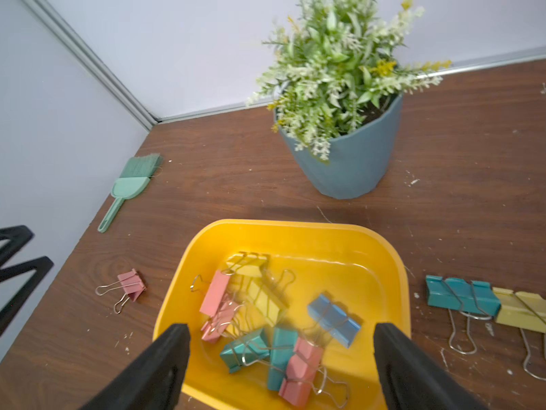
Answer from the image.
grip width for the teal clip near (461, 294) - 3 cm.
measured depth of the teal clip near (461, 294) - 21 cm.
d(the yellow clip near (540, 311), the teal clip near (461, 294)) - 5 cm.
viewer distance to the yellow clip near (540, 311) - 19 cm.
